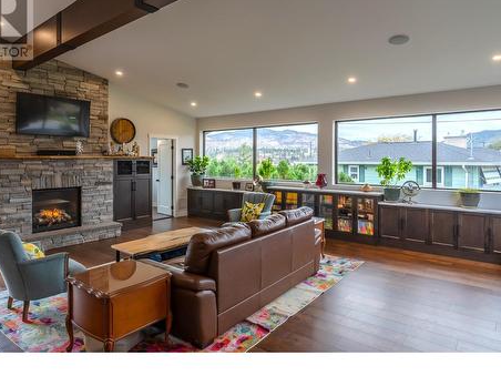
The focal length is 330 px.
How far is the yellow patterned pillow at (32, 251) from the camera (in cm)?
342.4
